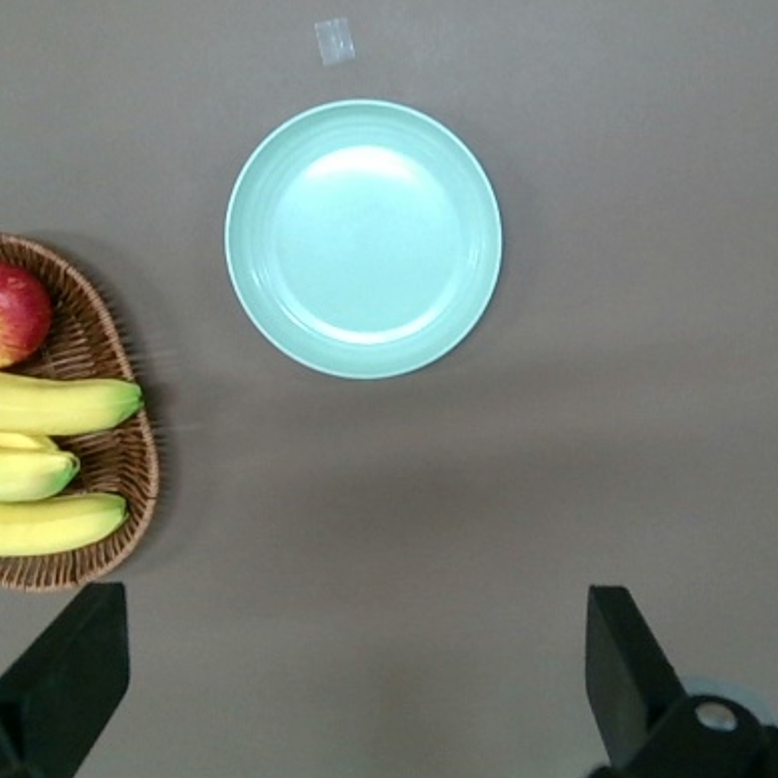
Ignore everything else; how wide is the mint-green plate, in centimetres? 19.4 centimeters
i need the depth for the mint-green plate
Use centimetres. 56.9 centimeters
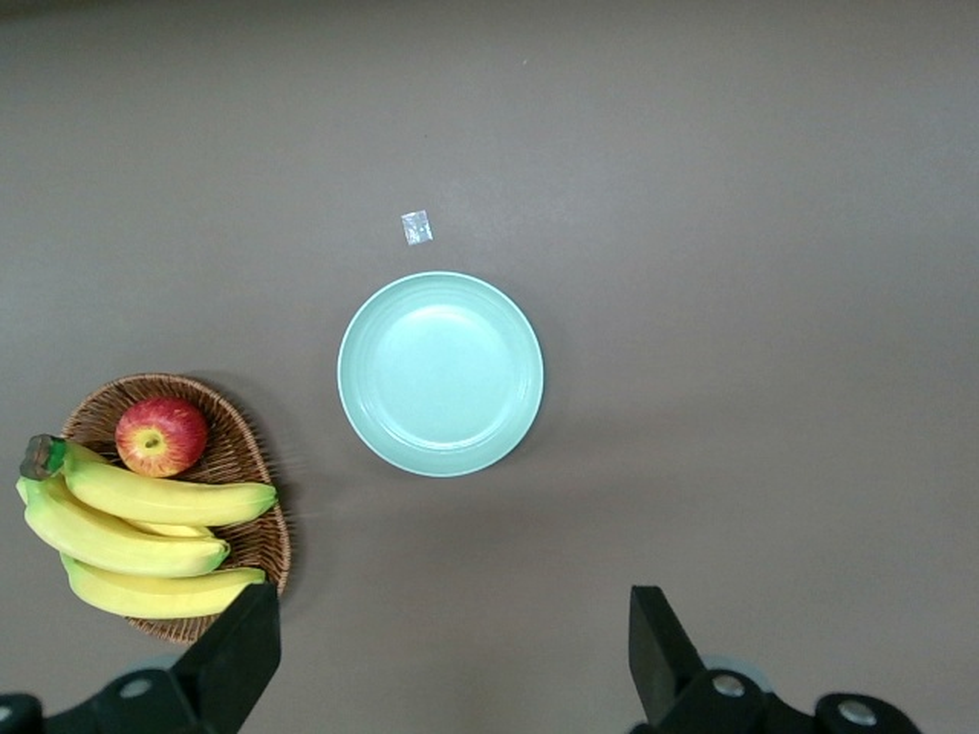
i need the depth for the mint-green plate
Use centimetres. 58.4 centimeters
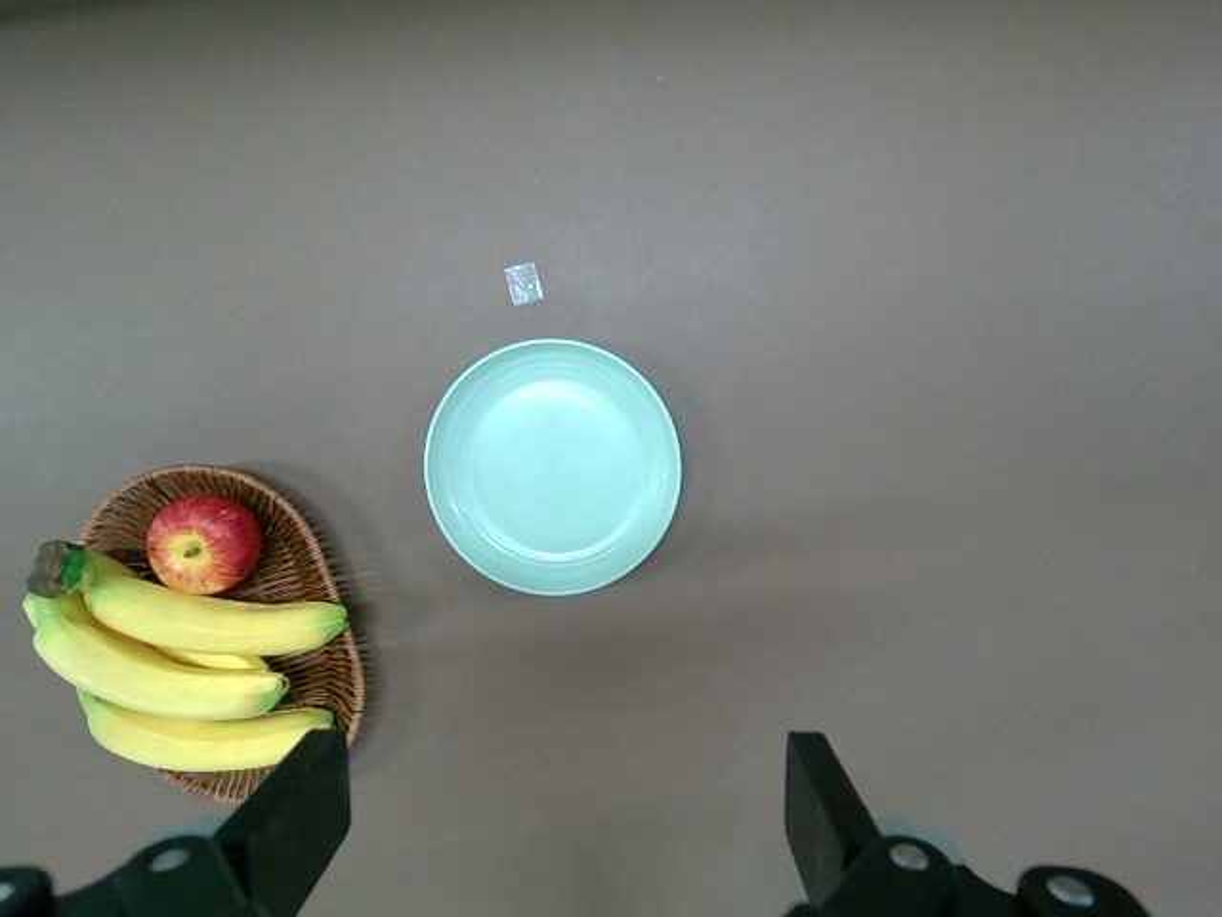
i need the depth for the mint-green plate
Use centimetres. 58.5 centimeters
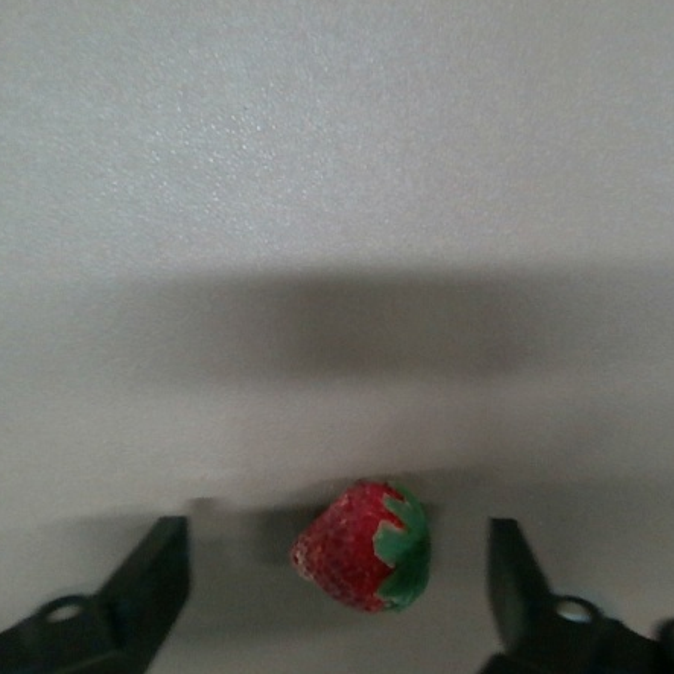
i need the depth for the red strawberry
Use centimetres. 13.7 centimeters
